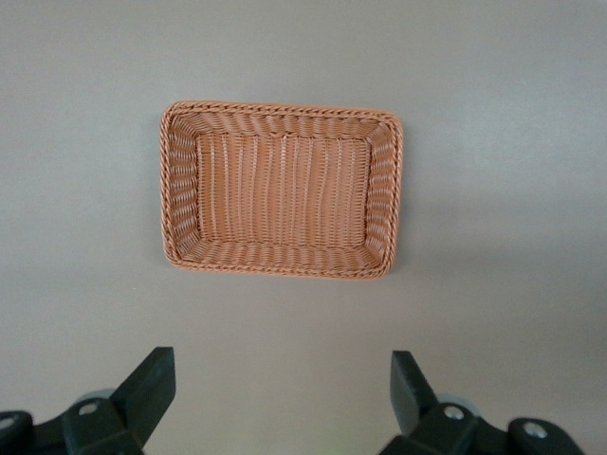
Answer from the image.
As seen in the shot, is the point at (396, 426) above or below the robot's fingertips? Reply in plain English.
The point at (396, 426) appears below the robot's fingertips in the shot.

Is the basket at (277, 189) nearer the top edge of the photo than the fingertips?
Yes.

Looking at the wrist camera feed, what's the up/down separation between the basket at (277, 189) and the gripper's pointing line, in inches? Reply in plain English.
From the hand camera's perspective, the basket is offset from the gripper centerline by 4 inches up.

